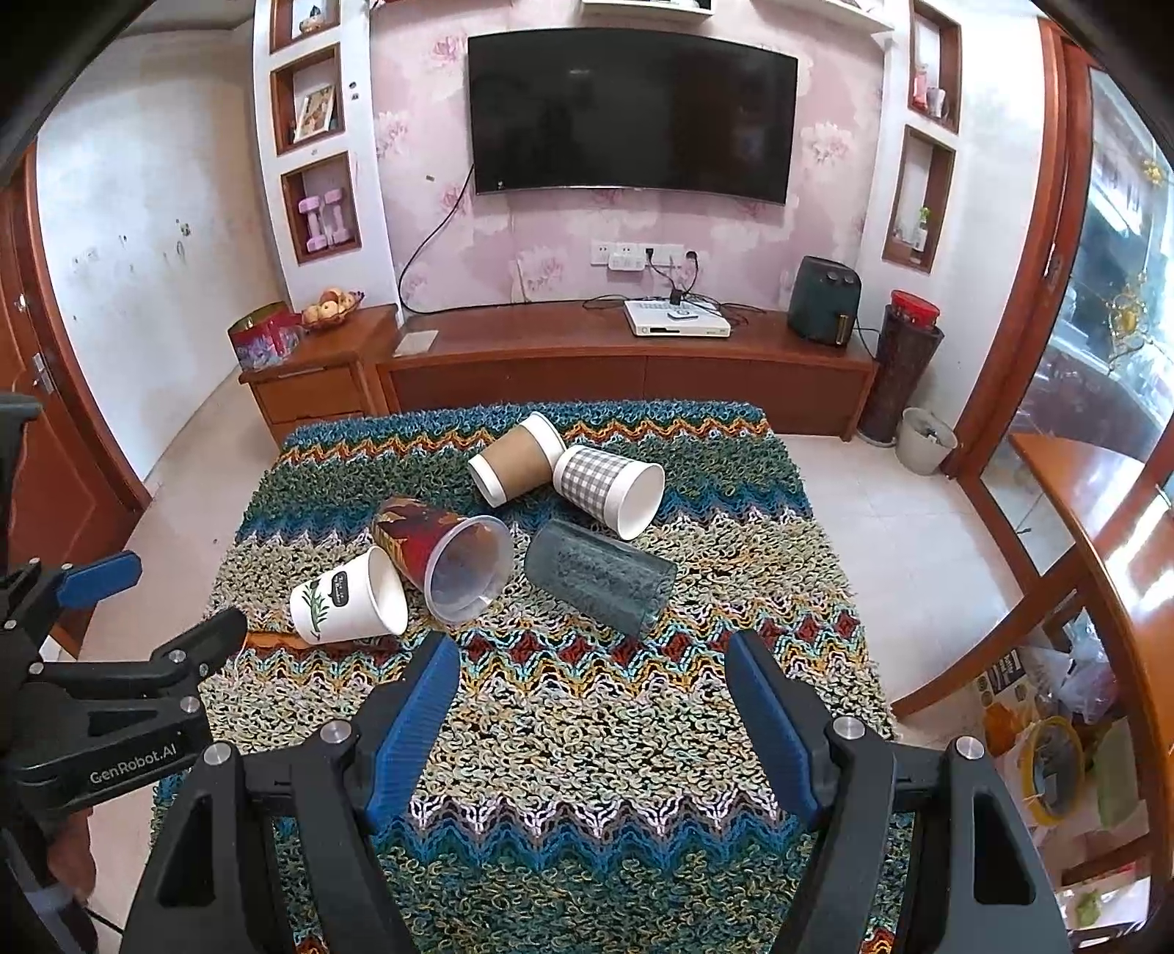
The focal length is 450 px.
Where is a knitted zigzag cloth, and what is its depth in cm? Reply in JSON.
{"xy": [593, 803], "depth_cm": 26.1}
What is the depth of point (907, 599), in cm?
112.0
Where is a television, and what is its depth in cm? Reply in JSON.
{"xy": [580, 133], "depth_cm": 106.1}
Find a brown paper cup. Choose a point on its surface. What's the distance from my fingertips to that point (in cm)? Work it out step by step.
Where the fingertips would meet: at (597, 642), depth ≈ 12.9 cm
Brown paper cup: at (519, 461), depth ≈ 41.5 cm
Ahead = object depth - fingertip depth = 41.5 - 12.9 = 28.6 cm
Right of the fingertips ≈ -7.0 cm
Down from the fingertips ≈ -8.8 cm
Distance = √(ahead² + right² + down²) = √(28.6² + (-7.0)² + (-8.8)²) = 30.7 cm
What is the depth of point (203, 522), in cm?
129.0
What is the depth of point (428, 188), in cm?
118.3
